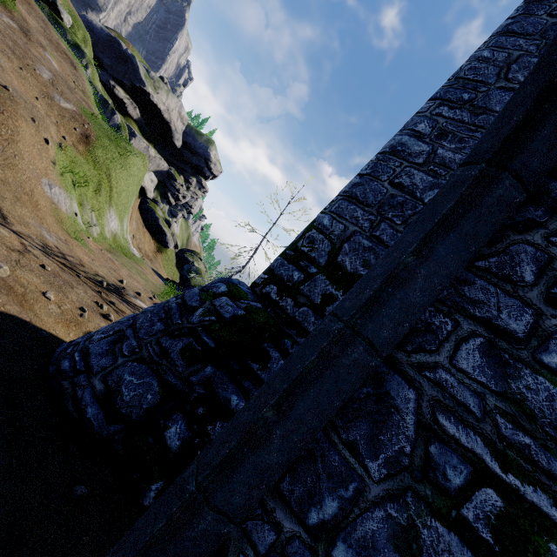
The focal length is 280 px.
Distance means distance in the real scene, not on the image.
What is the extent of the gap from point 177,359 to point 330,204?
399 cm

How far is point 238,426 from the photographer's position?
183cm

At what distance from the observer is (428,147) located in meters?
5.34

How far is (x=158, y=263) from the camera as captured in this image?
36469 mm

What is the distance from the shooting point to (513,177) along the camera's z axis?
181cm

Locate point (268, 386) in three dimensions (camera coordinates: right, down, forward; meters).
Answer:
(-0.07, 0.74, 1.91)

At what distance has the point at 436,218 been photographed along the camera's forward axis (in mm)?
1903

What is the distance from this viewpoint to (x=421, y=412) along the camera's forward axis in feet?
5.55

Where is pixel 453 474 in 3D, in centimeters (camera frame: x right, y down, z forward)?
(97, 108, 154)

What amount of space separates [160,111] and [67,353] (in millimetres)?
74065

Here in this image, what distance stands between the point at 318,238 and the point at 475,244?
11.6 feet

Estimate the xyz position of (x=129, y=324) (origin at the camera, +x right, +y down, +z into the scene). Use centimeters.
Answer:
(-244, 75, 455)

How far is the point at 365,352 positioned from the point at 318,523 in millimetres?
1023

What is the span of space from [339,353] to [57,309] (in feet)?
21.0

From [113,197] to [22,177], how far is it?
1049cm

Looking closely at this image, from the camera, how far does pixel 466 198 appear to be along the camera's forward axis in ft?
6.09

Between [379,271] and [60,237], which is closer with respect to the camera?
[379,271]

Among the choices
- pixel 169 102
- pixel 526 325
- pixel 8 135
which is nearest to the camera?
pixel 526 325

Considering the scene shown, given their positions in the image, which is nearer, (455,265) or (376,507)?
(376,507)

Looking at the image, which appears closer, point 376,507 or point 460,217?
point 376,507

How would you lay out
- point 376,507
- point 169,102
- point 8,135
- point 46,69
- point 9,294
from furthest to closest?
point 169,102, point 46,69, point 8,135, point 9,294, point 376,507

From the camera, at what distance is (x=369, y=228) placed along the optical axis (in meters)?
5.06

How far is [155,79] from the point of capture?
61.0 meters
